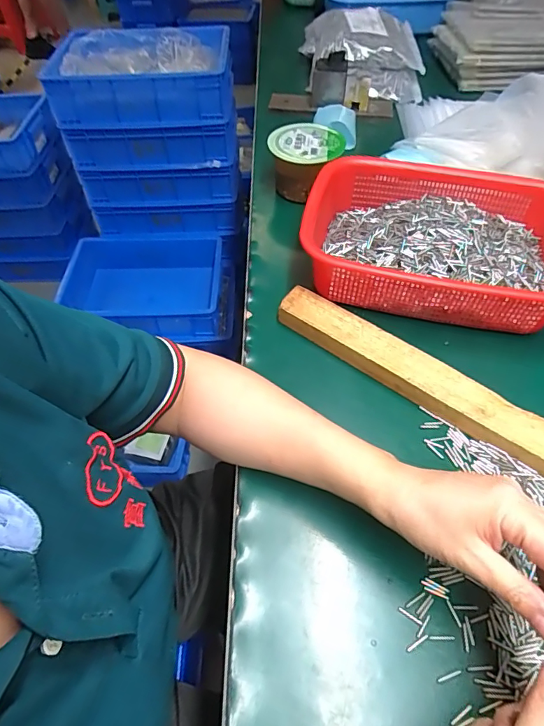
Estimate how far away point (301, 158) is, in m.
0.572
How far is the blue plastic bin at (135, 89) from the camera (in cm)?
107.1
